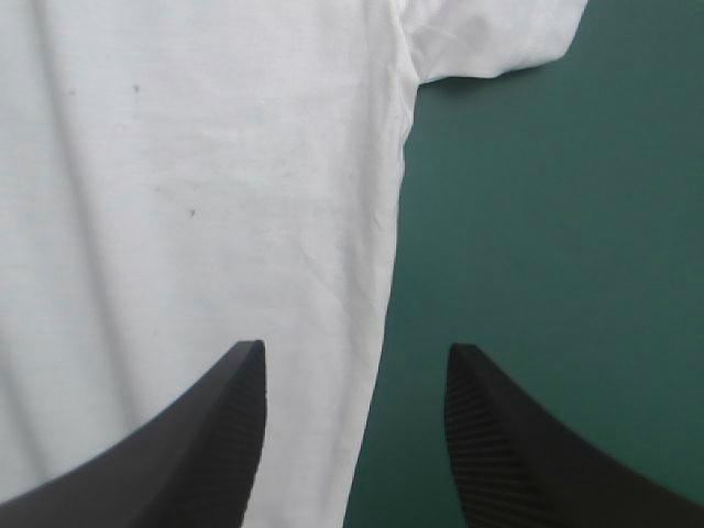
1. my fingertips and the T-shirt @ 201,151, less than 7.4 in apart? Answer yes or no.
yes
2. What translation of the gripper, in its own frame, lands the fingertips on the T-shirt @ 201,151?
left by 2.5 in; up by 1.1 in; forward by 4.8 in
